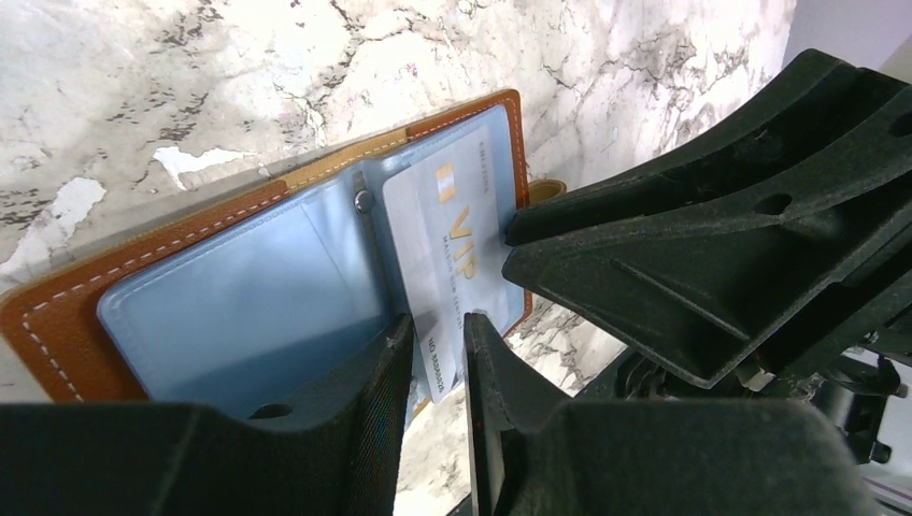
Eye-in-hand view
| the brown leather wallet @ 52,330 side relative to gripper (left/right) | left |
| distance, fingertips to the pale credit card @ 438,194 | 4 cm |
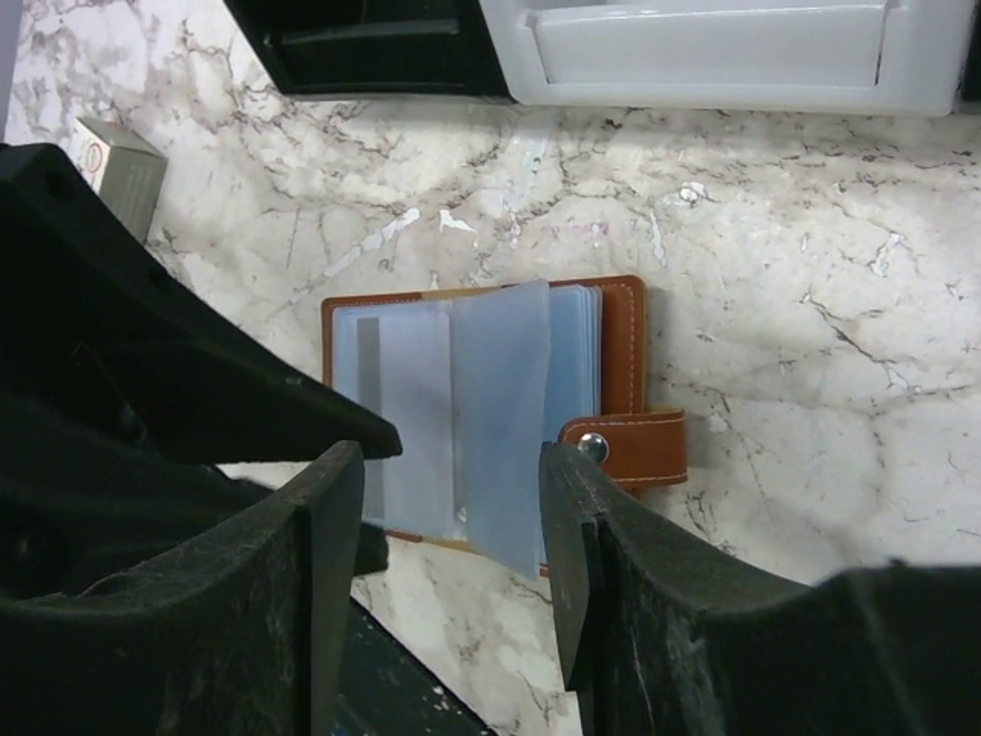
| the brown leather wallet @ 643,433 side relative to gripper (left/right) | right |
